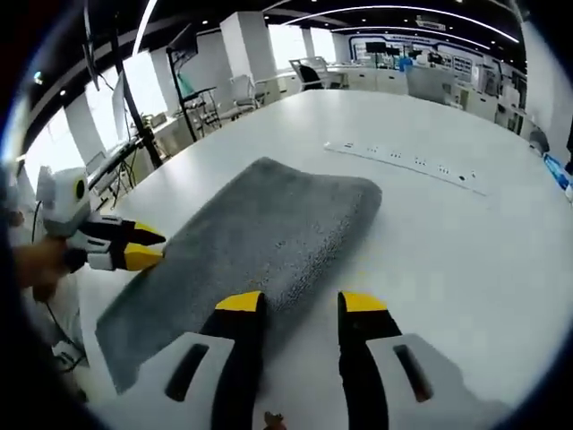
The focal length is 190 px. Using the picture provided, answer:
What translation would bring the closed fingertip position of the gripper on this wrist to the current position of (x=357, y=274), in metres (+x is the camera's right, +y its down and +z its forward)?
(0.040, -0.001, 0.018)

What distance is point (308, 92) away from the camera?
2.586 feet

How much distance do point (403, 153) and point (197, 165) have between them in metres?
0.414

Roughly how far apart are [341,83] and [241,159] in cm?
267.3

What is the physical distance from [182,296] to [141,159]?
2426 millimetres

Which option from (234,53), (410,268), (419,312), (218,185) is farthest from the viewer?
(234,53)

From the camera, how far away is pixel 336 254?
0.449ft

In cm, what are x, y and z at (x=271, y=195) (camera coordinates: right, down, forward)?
(-2.6, -1.5, 20.3)

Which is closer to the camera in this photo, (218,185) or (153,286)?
(153,286)

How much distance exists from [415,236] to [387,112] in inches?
16.76

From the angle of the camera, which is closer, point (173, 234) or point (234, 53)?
point (173, 234)

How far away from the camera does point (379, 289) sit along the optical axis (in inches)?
5.18

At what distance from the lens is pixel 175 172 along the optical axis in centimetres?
38.8

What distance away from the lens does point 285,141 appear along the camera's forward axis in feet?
1.211

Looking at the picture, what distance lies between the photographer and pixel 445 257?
0.133m

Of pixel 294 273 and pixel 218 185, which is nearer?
pixel 294 273

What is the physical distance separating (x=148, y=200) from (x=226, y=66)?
507.6 centimetres

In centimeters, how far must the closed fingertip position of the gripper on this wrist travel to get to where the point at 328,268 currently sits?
1.8

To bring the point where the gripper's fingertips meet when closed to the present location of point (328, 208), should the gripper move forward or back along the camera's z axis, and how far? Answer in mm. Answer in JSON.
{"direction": "forward", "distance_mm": 39}

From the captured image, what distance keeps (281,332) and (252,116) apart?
654mm

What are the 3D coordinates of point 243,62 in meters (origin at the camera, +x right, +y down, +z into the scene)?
(-1.152, -3.188, 3.085)

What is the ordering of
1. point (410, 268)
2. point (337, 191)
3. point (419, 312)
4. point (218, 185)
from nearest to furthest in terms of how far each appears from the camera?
point (419, 312), point (410, 268), point (337, 191), point (218, 185)

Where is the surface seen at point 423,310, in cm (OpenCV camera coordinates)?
(9.8, 7.8, 10.8)

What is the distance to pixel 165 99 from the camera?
3145 mm

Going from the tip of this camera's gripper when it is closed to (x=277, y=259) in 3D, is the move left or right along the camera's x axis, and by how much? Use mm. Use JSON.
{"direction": "left", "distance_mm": 26}

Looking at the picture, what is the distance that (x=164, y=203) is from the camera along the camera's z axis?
0.292 metres

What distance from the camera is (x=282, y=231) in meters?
0.161
